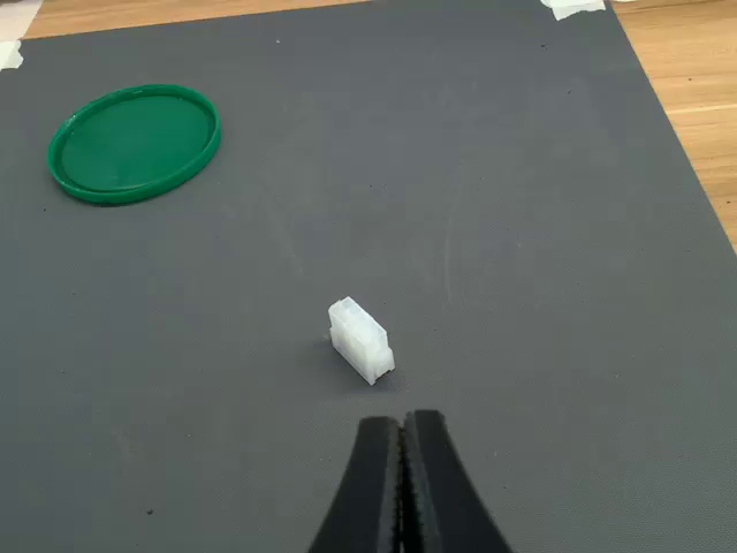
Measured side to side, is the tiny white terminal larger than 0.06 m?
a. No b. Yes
a

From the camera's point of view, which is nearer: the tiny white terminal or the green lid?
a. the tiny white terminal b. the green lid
a

